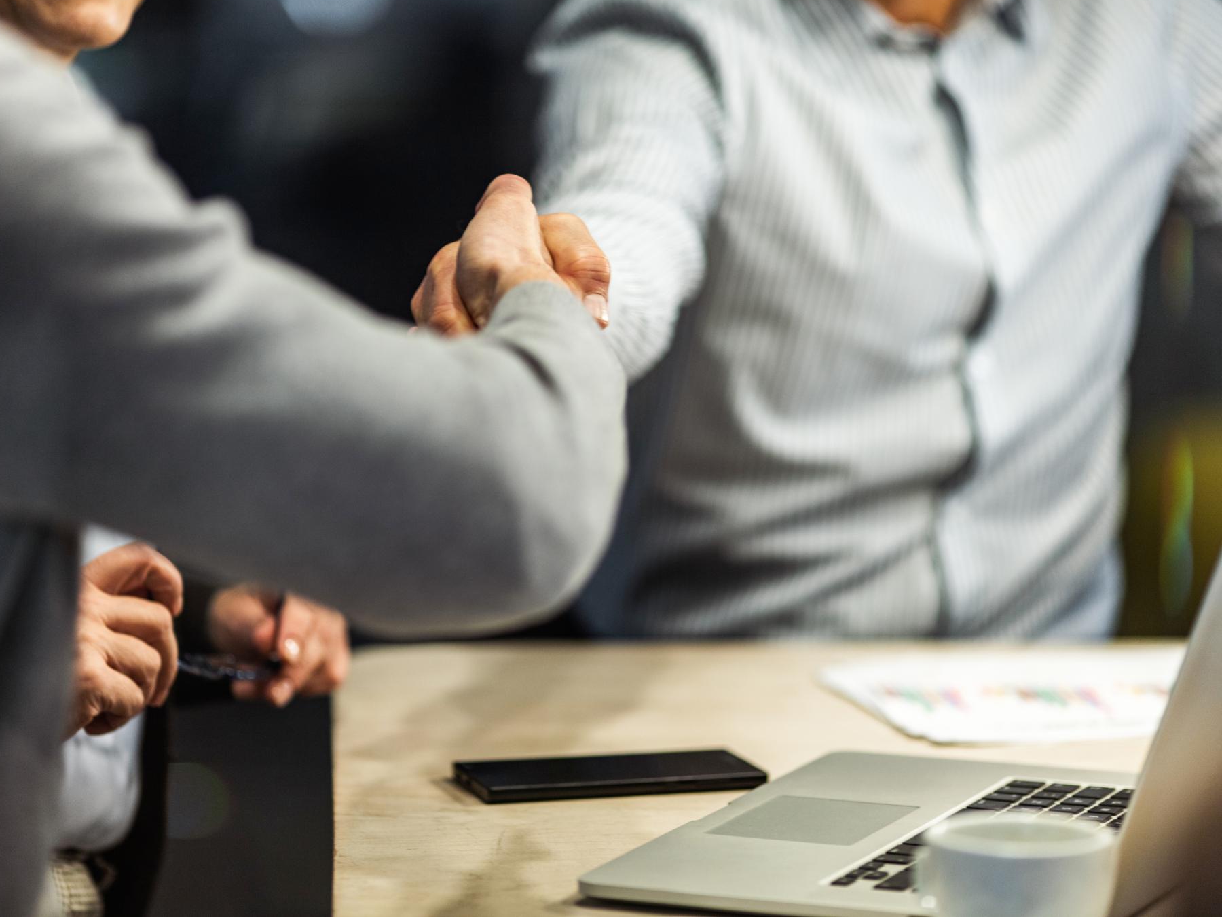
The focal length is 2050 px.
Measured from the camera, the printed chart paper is 1.55 metres away.
